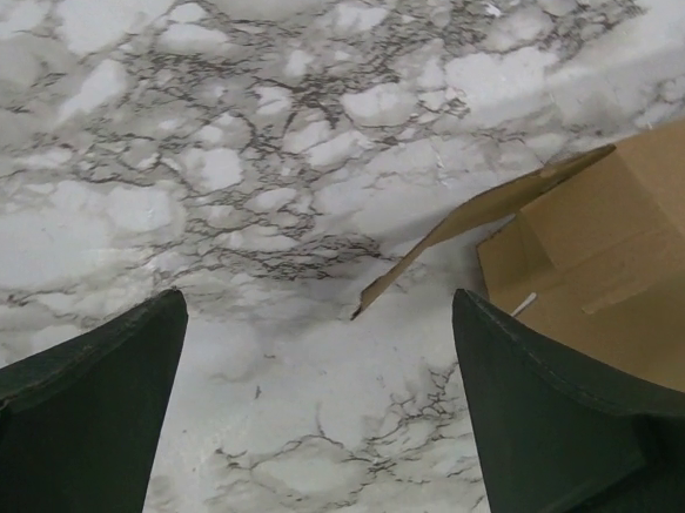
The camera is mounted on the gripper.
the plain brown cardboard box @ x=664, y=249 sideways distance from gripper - right: 4.3 in
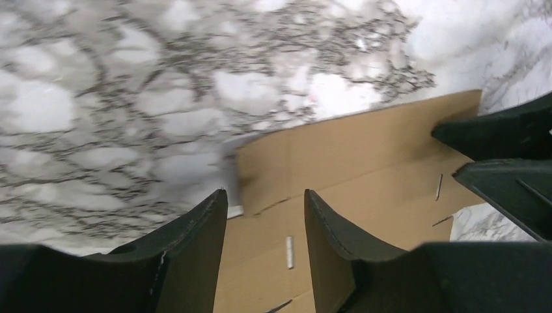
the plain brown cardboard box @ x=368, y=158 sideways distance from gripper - right: 3.0 in
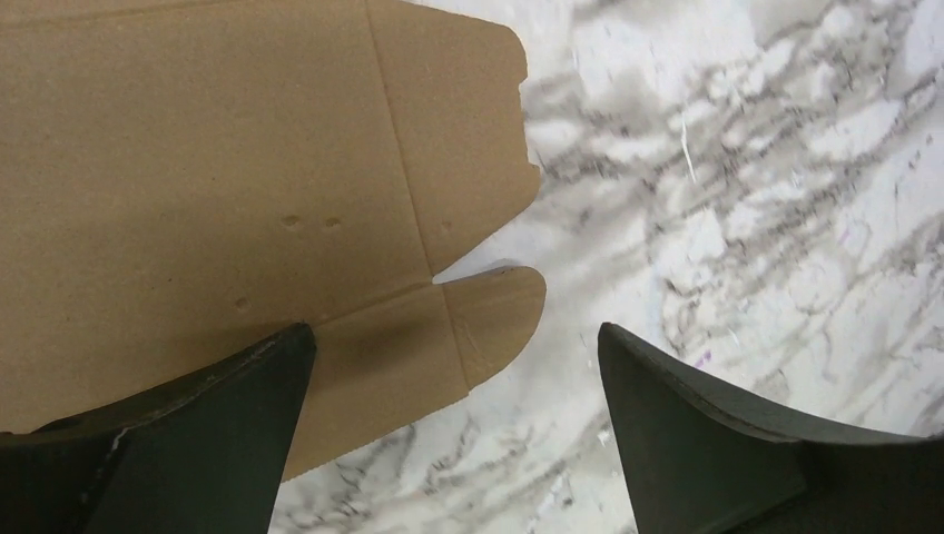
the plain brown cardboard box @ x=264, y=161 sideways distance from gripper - left: 2.0 in
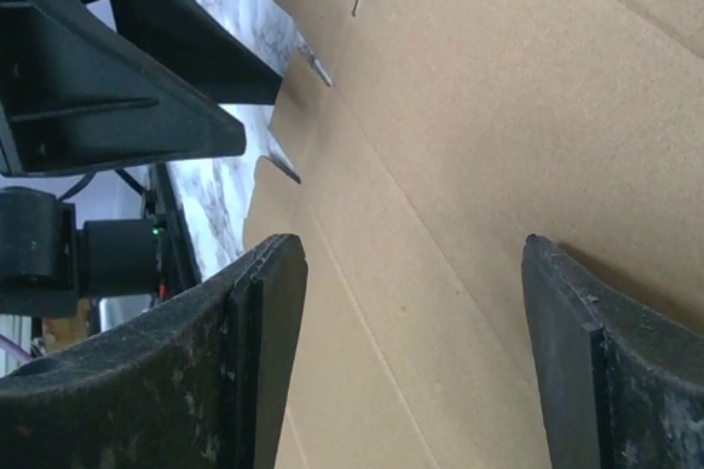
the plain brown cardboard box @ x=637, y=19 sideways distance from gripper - right: 1.9 in
